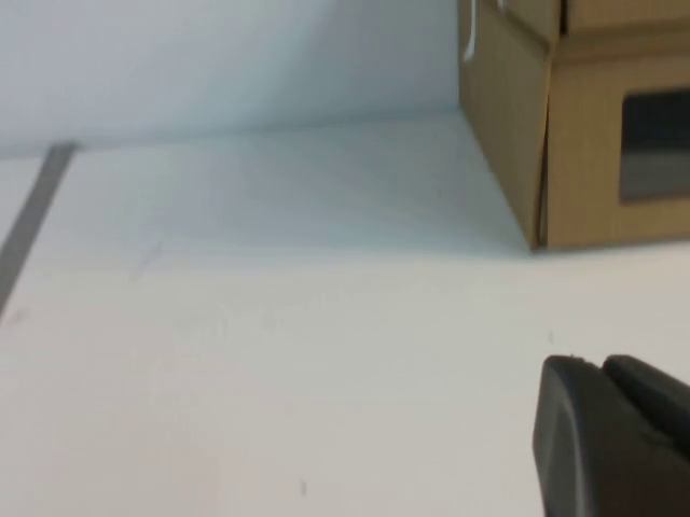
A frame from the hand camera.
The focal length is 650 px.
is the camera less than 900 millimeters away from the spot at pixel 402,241 yep
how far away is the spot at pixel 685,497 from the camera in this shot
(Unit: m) About 0.069 meters from the camera.
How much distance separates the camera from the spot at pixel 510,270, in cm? Somewhere near 43.3 centimeters.
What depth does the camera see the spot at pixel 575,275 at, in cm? Close to 42.2 centimeters.
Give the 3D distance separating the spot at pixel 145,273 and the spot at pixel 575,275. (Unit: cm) I'd say 30.1 centimeters.
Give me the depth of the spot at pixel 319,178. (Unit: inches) Roughly 23.6 inches from the viewpoint.
